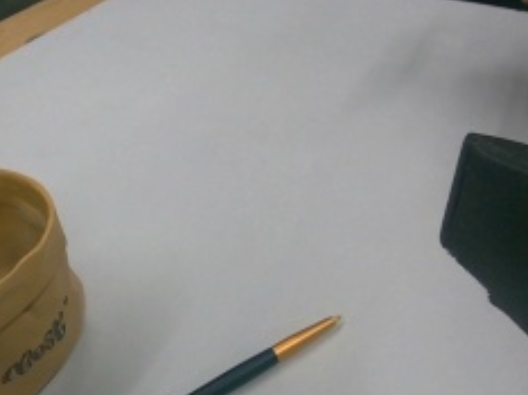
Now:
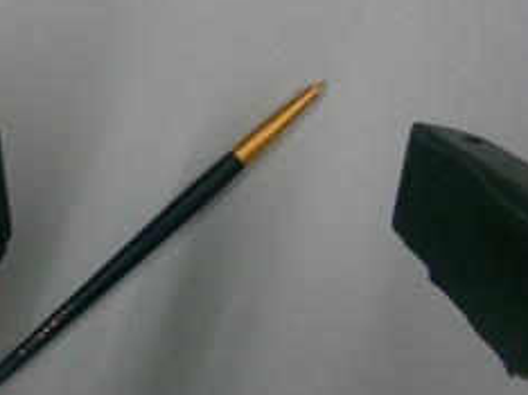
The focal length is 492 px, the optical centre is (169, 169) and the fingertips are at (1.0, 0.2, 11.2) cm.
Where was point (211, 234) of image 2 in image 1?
out of view
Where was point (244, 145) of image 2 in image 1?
[280, 344]
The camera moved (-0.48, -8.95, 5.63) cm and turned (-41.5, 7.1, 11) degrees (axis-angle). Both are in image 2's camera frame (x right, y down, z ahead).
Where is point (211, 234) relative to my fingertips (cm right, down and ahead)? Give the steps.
In image 1: out of view, so can't triangulate
Depth ~ 16.8 cm
Right of the camera = (x - centre x) * depth / focal length = (211 - 169) * 16.8 / 492 = 1.4 cm
Down from the camera = (y - centre y) * depth / focal length = (234 - 169) * 16.8 / 492 = 2.2 cm
From the fingertips = (right, down, depth) - fingertips = (1.4, 2.2, 16.8) - (1.0, 0.2, 11.2) = (0.4, 2.0, 5.6) cm
Is that point where the fingertips would close? no
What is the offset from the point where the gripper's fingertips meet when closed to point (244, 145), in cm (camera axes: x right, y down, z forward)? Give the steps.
In image 1: (280, 344)
Lens distortion: small
Without the rotation = (280, 344) rotated by (41.5, -7.1, -11) degrees = (213, -46)
Parallax in y = -46 - 145 = -191 px
Pixels from centre = -46 - 169 = -215 px
Depth = (focal length * move down - pixels from centre * move ahead) / parallax = (492 * (-8.95) - (-215) * 5.63) / (-191) = (-4403.4 - (-1210.45)) / (-191) = -3192.95 / (-191) = 16.7 cm
Right of the camera = (x - centre x) * depth / focal length = (244 - 169) * 16.7 / 492 = 2.5 cm
Down from the camera = (y - centre y) * depth / focal length = (145 - 169) * 16.7 / 492 = -0.8 cm
From the fingertips = (right, down, depth) - fingertips = (2.5, -0.8, 16.7) - (1.0, 0.2, 11.2) = (1.5, -1.0, 5.5) cm
Is that point where the fingertips would close? no
